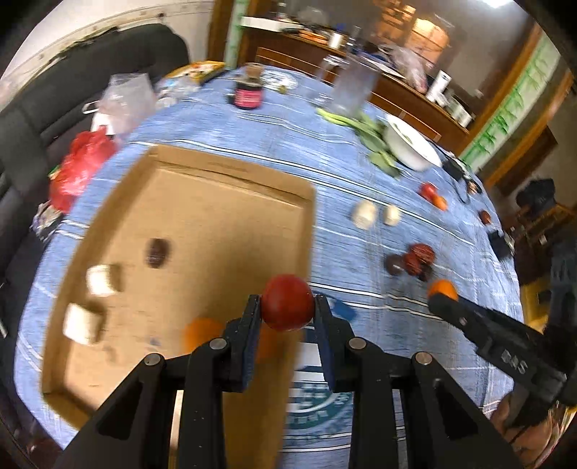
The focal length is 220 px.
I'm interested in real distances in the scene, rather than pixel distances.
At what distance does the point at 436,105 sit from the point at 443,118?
0.216ft

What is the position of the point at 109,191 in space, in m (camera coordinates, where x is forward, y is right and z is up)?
(0.196, -0.212, 0.062)

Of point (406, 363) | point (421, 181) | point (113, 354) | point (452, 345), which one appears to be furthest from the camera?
point (421, 181)

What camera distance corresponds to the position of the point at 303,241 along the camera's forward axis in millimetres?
221

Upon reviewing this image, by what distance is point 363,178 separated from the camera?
0.31m

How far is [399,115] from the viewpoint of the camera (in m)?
0.77

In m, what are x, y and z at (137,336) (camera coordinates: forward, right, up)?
(0.145, -0.128, -0.079)

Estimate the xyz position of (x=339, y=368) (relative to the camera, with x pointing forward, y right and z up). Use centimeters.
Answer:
(6.8, 1.8, -4.4)

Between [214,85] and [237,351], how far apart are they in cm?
49.8

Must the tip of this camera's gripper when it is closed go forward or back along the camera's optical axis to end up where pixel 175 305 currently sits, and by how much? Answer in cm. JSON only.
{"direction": "forward", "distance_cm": 3.9}

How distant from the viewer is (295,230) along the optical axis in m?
0.24

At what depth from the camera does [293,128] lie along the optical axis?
34.7cm

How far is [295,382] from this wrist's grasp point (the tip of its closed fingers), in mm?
96

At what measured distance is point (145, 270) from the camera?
0.18 meters

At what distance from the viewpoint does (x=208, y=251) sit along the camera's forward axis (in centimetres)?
20.4

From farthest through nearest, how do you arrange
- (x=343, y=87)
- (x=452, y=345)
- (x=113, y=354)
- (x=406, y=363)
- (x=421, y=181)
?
(x=421, y=181) → (x=343, y=87) → (x=452, y=345) → (x=113, y=354) → (x=406, y=363)

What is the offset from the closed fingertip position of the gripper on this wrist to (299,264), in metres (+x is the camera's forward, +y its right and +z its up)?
(0.082, 0.011, 0.014)

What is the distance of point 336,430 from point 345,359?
0.15 meters

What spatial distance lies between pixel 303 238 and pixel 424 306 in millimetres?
185

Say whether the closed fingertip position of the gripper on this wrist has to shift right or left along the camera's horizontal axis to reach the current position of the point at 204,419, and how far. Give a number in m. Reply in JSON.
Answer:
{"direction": "left", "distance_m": 0.022}

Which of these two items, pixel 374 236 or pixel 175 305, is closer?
pixel 175 305

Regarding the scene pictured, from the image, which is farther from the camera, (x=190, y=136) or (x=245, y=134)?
(x=245, y=134)

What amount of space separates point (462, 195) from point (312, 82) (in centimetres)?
50.5

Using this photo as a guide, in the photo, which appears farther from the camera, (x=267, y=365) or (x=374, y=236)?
(x=374, y=236)

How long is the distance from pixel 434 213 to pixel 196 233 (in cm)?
38.9

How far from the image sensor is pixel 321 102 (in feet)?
1.37

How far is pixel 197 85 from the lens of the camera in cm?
71.3
